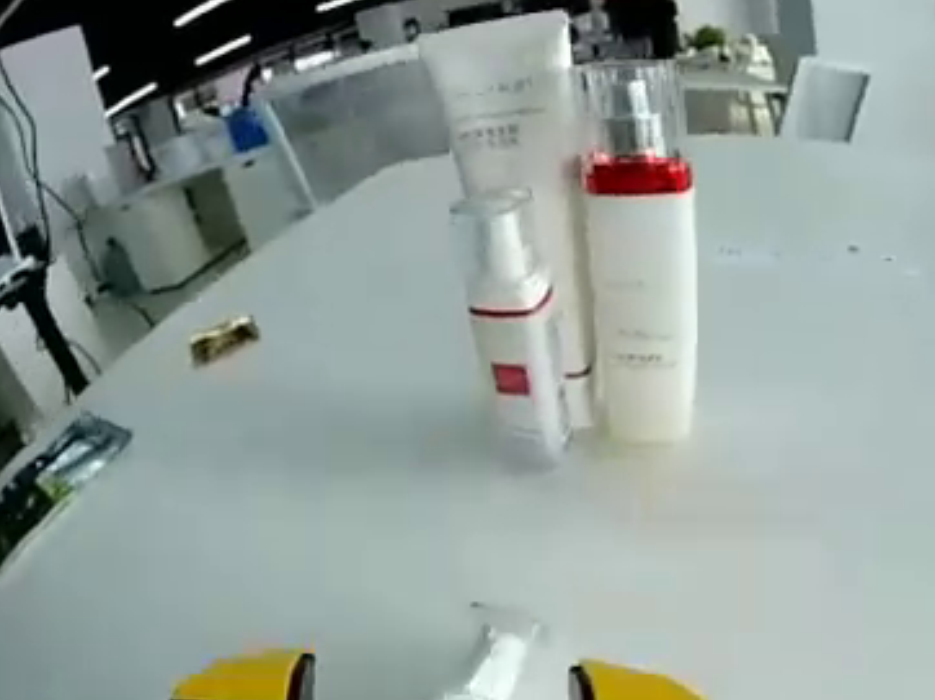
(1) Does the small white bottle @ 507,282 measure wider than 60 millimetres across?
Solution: nope
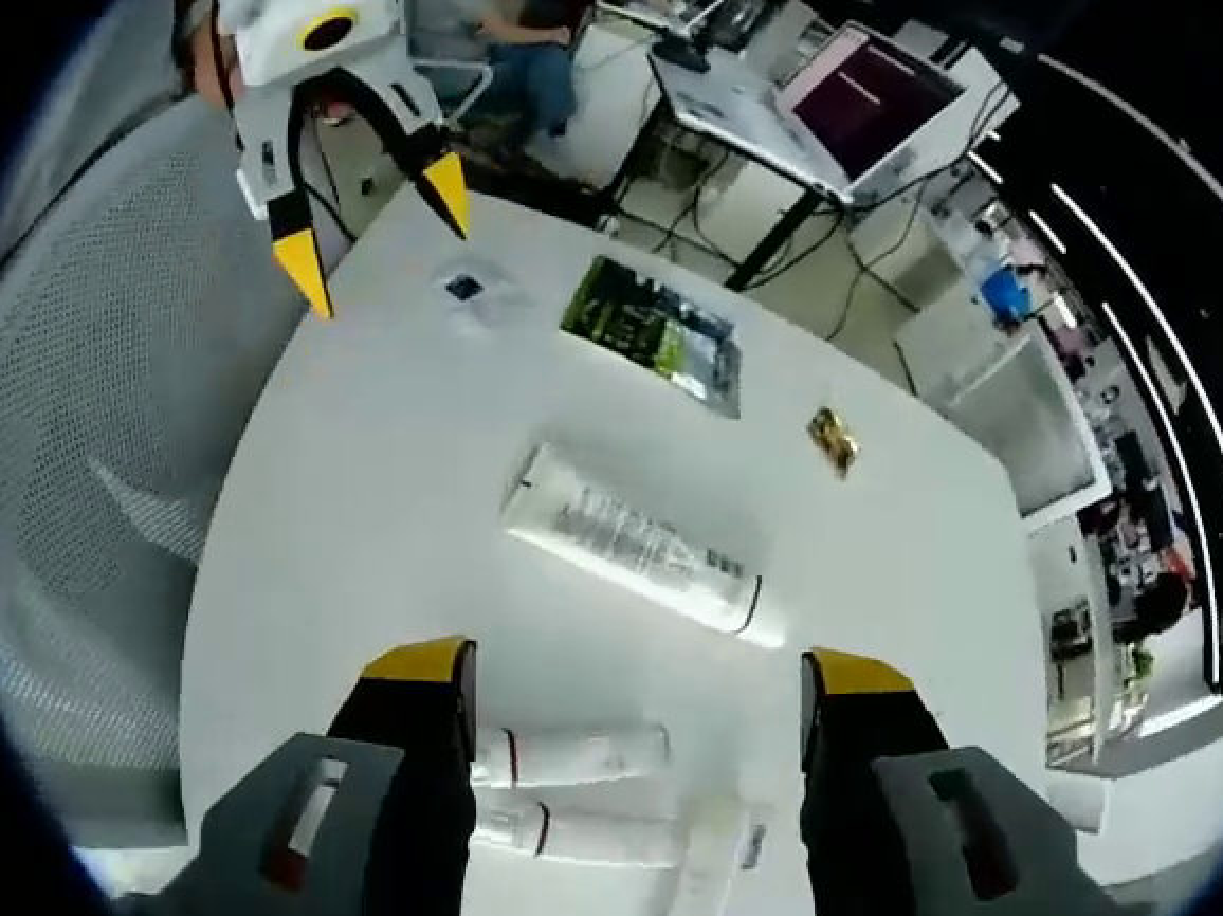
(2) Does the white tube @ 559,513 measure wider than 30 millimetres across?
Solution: yep
